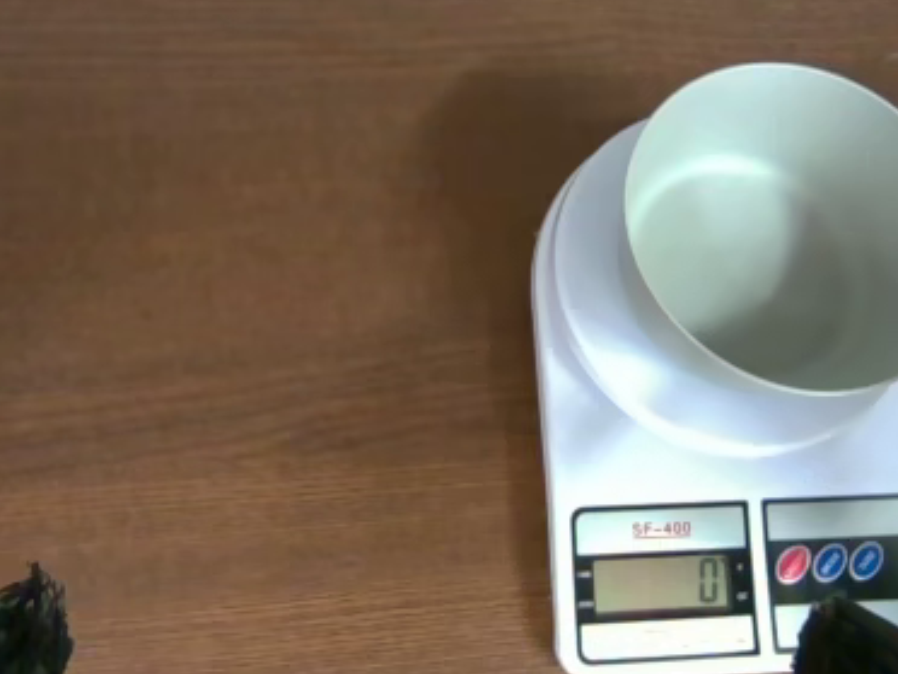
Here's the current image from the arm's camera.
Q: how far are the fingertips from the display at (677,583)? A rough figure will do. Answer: about 22cm
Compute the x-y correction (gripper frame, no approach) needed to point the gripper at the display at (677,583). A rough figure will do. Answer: 9cm to the right, 13cm down
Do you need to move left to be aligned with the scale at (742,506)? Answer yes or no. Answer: no
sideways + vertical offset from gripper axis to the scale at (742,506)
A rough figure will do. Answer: 11cm to the right, 11cm down
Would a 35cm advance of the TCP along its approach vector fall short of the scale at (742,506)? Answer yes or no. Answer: no
